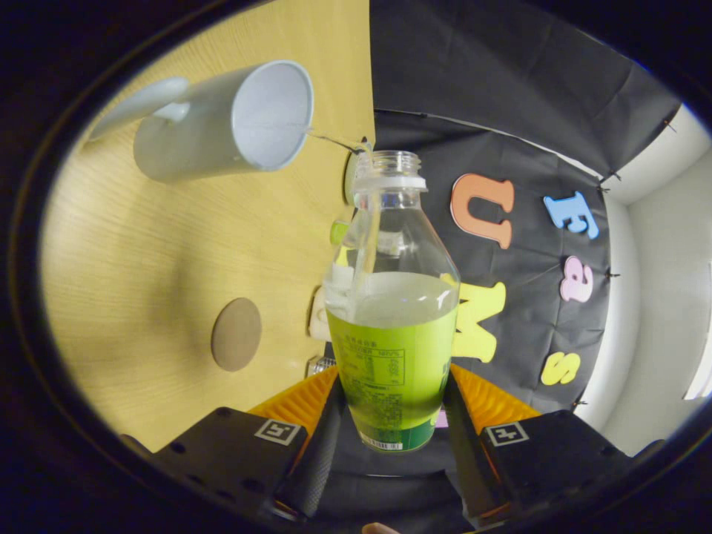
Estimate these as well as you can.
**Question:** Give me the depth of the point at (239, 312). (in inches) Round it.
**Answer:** Somewhere near 13 inches.

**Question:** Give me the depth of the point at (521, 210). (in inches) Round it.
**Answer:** Somewhere near 32 inches.

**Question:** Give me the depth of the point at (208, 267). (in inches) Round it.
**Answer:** Somewhere near 10 inches.

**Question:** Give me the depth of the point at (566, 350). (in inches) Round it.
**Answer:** Somewhere near 28 inches.

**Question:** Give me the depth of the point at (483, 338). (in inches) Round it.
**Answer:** Somewhere near 30 inches.

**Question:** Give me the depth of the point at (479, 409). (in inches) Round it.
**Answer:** Somewhere near 3 inches.

